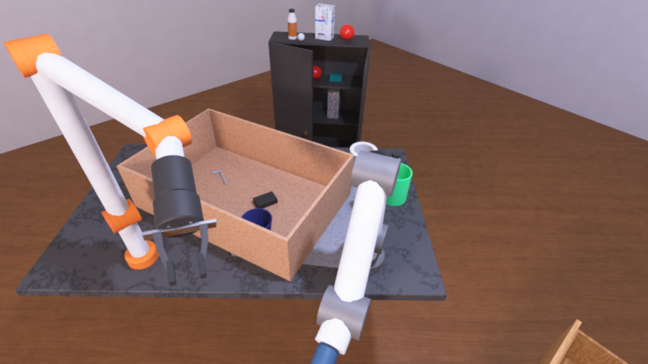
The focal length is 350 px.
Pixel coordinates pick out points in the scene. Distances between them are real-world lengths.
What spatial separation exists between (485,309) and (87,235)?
71.97 inches

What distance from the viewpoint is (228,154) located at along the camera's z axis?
1.374 metres

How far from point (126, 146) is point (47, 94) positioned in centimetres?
79.4

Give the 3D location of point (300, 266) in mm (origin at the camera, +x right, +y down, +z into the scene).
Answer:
(-67, 239, 986)

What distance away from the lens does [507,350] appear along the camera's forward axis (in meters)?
1.677

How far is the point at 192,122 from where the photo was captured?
1.245 metres

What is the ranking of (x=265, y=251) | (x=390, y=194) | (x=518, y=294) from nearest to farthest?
1. (x=390, y=194)
2. (x=265, y=251)
3. (x=518, y=294)

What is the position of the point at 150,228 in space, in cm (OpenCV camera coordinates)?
(-54.1, 14.5, 108.1)

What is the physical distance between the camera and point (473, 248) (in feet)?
7.035

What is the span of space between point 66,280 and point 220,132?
2.232ft

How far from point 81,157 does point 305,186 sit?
67.4 centimetres

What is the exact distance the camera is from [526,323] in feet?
5.843

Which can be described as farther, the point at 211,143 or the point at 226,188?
the point at 211,143

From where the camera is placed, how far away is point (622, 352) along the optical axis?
1683 mm

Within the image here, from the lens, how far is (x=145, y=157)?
3.644 ft

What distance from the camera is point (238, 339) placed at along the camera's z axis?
1.688 meters

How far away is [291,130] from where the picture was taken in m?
2.234

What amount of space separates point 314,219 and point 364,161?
1.009 feet

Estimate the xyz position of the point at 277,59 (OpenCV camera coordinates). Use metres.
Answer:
(-0.263, -0.692, 1.964)

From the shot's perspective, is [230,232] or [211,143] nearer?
[230,232]

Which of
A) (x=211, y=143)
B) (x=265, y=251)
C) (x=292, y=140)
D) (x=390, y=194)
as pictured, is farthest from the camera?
(x=211, y=143)

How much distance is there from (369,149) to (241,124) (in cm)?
49.7

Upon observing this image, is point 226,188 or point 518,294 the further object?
point 518,294
